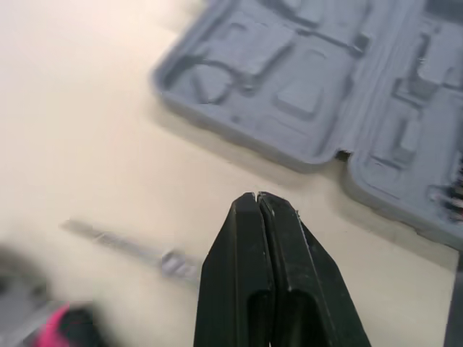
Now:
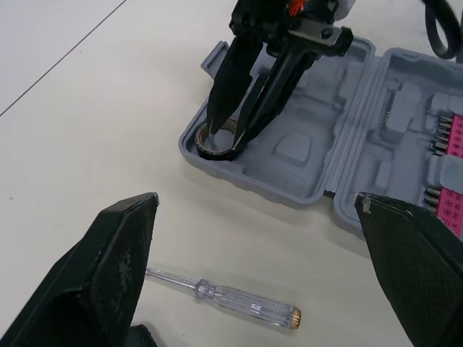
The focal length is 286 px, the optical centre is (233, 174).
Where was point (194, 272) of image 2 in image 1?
[162, 244]
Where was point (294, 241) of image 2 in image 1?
hidden
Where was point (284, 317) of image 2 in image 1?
hidden
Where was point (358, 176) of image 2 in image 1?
[378, 136]
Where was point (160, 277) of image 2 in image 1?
[116, 248]
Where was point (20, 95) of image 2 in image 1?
out of view
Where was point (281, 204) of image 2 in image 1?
[279, 165]
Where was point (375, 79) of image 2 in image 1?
[408, 17]
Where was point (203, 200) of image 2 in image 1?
[180, 153]
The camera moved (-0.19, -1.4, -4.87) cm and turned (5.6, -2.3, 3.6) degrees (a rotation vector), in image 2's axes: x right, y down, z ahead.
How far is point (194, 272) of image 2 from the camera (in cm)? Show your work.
Match in image 1: (162, 244)
Lens distortion: small
Corrected for the turn = (162, 244) rotated by (-5.6, 2.3, -3.6) degrees = (178, 278)
Parallax in x = 178 - 194 = -16 px
Pixels from centre = 178 - 233 = -55 px
Depth = (focal length * move right - pixels from centre * move ahead) / parallax = (286 * (-0.19) - (-55) * (-4.87)) / (-16) = (-54.34 - 267.85) / (-16) = -322.19 / (-16) = 20.1 cm
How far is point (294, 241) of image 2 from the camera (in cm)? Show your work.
Match in image 1: hidden, so can't triangulate
Depth ~ 20.6 cm
